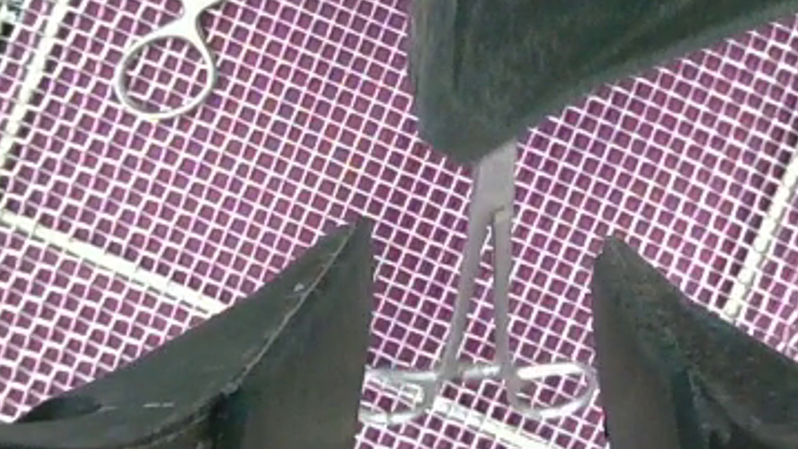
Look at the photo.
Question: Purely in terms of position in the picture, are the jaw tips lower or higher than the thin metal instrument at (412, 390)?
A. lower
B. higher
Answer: B. higher

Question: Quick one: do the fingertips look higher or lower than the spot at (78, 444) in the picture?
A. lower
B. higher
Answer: B. higher

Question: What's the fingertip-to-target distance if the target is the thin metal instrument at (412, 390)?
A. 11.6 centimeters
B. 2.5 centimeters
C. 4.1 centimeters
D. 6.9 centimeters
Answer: A. 11.6 centimeters

